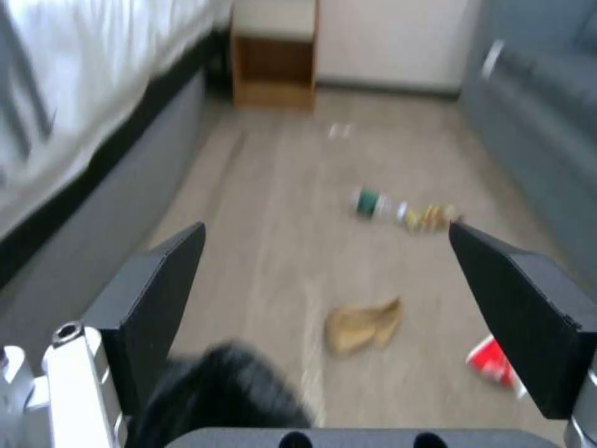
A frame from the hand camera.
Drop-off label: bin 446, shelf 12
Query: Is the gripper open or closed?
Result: The gripper is open, with a wide gap between its two jaws.
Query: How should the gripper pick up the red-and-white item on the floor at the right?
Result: Close the jaws on it gently so that it isn't crushed or torn.
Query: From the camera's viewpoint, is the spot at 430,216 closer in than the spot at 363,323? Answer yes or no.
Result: No
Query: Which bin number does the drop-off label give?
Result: The label gives bin 446.
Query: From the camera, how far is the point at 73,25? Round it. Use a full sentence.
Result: The camera sees the point at 73,25 at a depth of 21 inches.
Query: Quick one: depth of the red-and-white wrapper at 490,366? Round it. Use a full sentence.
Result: From the lens, the red-and-white wrapper at 490,366 is about 25 inches away.
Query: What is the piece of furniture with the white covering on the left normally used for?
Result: Sleeping or resting on.
